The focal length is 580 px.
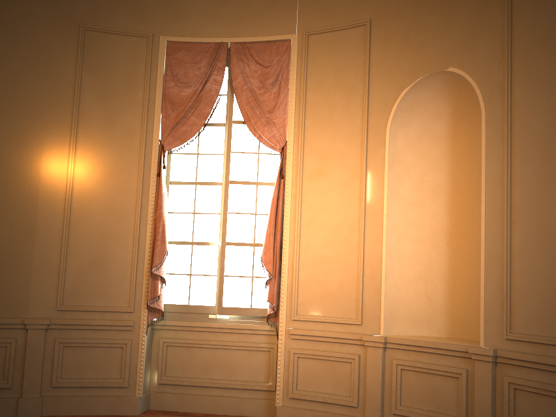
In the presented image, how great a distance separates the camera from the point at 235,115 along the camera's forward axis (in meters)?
5.97

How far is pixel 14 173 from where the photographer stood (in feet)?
18.3

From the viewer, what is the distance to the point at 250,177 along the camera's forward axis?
5.89 m

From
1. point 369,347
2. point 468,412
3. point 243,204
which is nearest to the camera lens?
point 468,412

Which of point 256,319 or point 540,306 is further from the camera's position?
point 256,319

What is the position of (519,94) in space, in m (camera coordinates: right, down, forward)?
(1.78, -0.85, 4.22)

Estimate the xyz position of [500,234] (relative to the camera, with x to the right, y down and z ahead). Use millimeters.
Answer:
(1655, 193, 4214)

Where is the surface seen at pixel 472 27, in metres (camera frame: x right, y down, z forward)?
(1.58, -1.47, 4.66)

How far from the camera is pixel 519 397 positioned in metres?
3.93

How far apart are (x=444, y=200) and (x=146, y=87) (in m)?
3.14

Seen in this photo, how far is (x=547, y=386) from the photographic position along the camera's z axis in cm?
371

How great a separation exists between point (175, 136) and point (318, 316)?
7.49 feet

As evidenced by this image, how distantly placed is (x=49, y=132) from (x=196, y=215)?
63.3 inches

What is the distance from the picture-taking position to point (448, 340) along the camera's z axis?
4.68 m

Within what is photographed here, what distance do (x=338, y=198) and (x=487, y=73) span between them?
66.2 inches

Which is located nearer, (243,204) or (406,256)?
(406,256)

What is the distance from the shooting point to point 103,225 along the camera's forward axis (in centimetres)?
575

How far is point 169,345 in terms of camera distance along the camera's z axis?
5873 mm

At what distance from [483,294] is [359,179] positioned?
157 cm

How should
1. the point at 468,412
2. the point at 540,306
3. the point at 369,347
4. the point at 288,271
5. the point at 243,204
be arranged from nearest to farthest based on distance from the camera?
the point at 540,306, the point at 468,412, the point at 369,347, the point at 288,271, the point at 243,204

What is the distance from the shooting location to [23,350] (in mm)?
5446

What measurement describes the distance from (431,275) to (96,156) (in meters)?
3.42

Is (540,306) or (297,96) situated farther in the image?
(297,96)
